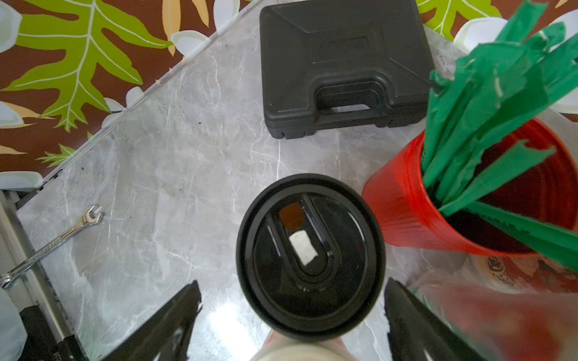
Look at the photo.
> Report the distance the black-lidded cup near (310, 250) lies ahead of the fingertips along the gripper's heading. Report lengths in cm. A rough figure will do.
About 2cm.
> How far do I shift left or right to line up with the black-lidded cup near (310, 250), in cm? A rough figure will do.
1cm right.
